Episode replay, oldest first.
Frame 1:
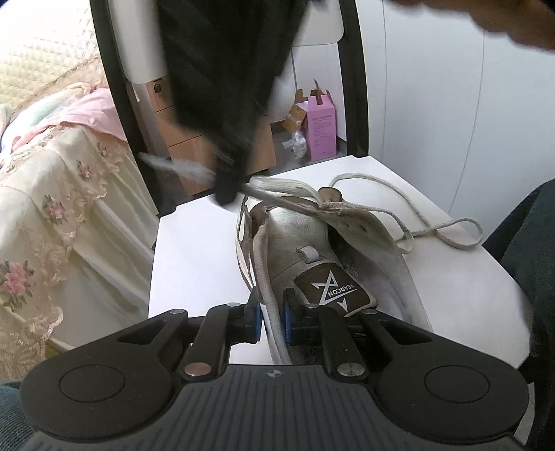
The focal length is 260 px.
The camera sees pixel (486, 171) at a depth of 47 cm.
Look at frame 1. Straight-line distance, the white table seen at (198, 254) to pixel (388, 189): 26 cm.
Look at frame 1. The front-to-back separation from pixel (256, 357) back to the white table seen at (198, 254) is 10 cm.
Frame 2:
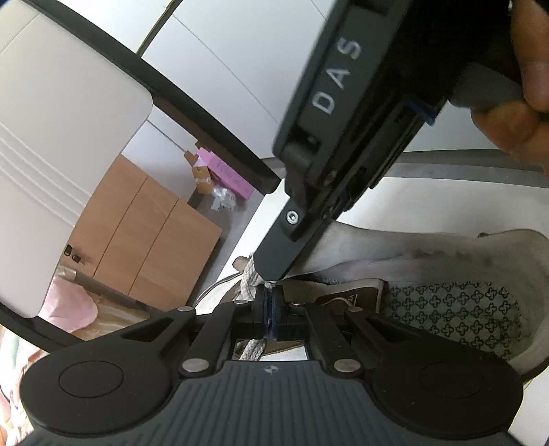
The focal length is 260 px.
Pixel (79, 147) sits 18 cm from the camera.
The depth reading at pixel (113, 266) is 102 cm.
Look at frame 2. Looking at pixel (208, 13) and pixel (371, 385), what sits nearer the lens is pixel (371, 385).
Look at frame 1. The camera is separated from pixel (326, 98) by 101 cm.
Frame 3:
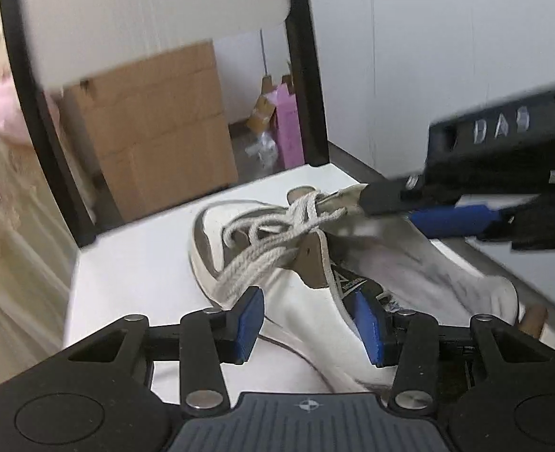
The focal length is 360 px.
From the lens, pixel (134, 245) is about 38 cm away.
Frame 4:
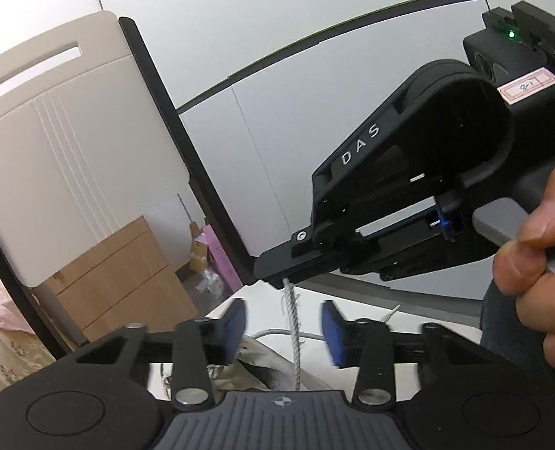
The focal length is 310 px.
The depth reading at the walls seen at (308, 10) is 55 cm.
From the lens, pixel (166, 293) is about 104 cm away.
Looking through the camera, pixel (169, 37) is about 90 cm away.
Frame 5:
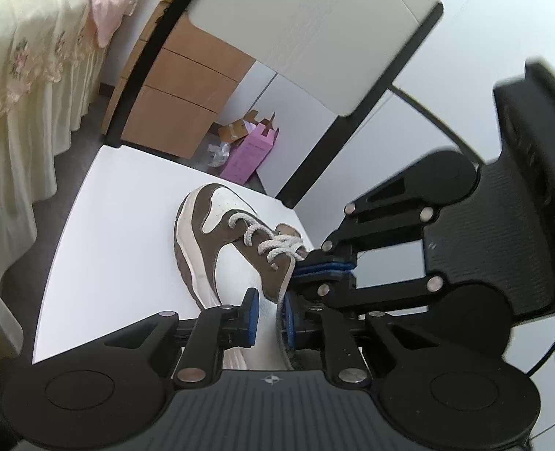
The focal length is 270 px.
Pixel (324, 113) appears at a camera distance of 100 cm.
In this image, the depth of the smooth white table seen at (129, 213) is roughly 26 cm.
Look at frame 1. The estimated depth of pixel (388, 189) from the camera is 32 cm.
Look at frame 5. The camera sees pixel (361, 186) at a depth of 83 cm.
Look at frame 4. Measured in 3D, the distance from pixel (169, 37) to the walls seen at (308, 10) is 60 cm.
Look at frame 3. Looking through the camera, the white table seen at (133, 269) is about 35 cm away.
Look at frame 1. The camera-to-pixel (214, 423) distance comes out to 4 cm.
